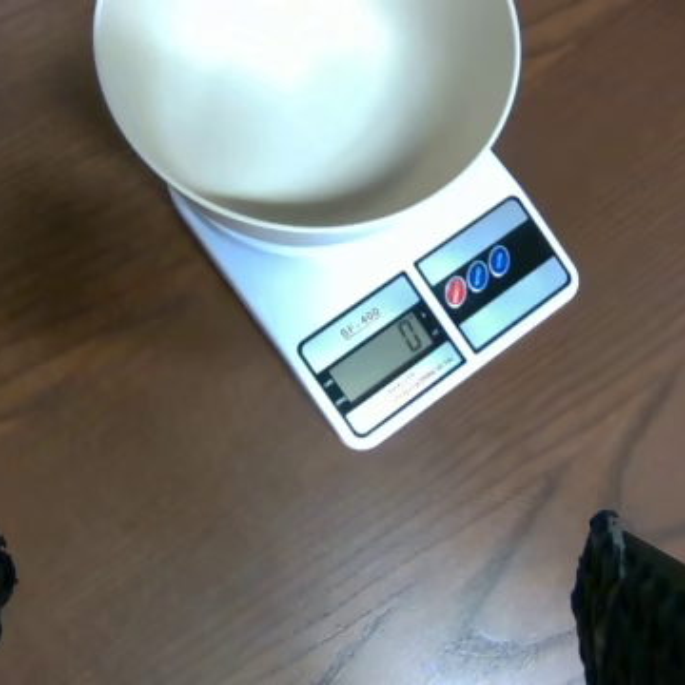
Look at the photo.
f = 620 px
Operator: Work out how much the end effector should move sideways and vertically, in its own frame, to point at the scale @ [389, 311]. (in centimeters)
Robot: 4.5 cm right; 4.8 cm down
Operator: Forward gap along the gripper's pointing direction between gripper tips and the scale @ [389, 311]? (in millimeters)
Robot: about 212 mm
